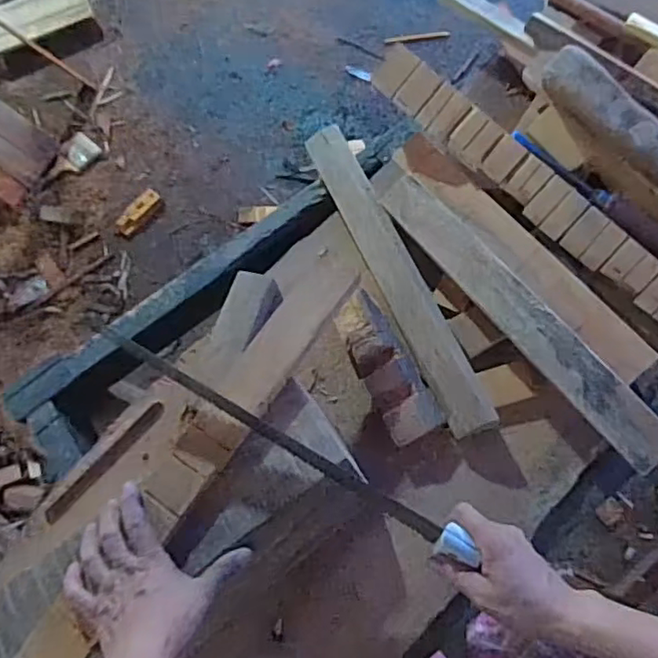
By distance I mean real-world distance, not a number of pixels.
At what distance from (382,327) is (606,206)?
0.945 feet

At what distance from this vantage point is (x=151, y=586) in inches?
22.20

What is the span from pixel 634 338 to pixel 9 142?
5.032 feet

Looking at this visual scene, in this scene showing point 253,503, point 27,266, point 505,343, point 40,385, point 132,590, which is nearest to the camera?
point 132,590

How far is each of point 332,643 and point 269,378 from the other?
272 mm

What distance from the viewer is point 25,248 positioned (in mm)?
1592

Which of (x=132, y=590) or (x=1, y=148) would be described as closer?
(x=132, y=590)

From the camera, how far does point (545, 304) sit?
64.9cm

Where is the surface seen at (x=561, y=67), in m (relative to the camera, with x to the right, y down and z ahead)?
(0.264, -0.299, 0.667)

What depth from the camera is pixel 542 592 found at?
0.504m

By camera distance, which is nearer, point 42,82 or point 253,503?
point 253,503

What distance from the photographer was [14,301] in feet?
5.044

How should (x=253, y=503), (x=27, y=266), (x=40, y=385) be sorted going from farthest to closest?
(x=27, y=266)
(x=40, y=385)
(x=253, y=503)

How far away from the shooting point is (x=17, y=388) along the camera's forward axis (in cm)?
80.8

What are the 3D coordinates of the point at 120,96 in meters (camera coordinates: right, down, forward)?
(-0.545, -0.623, 1.693)

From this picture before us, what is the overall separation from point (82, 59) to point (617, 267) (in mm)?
1576

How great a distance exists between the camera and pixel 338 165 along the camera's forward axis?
0.766 metres

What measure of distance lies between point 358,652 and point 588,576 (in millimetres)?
745

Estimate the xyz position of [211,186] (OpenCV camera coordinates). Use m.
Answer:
(-0.282, -0.355, 1.560)

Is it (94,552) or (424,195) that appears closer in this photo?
(94,552)

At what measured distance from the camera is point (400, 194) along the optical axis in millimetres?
728

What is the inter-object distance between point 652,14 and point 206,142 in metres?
1.133

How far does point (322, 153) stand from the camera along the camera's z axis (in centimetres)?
77.1
